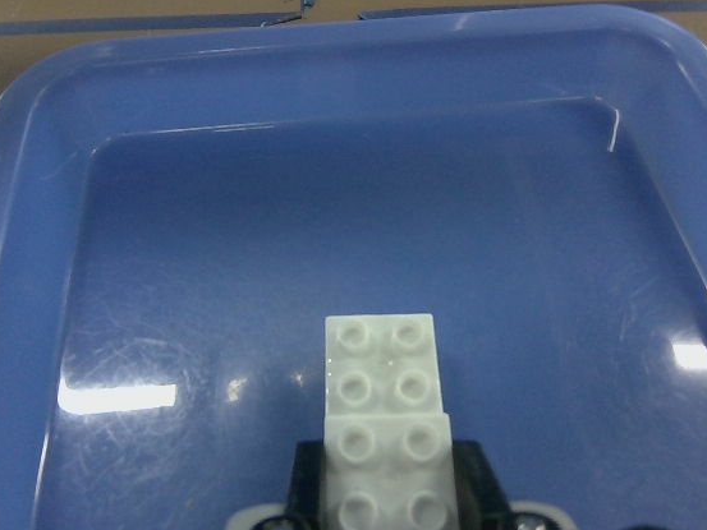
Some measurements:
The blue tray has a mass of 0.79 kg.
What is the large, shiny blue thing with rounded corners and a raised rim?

It is a plastic tray.

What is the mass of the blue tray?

0.79 kg

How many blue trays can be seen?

There is one blue tray.

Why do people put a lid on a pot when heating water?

A lid keeps the heat in so the water boils sooner.

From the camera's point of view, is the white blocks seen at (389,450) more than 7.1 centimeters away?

Yes

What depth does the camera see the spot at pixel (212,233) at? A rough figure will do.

22 centimeters

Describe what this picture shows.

A gripper at the bottom edge holds pale studded toy bricks above a scratched blue tray.

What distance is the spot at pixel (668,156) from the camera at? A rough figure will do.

22 centimeters

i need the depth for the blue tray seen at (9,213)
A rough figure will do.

19 centimeters

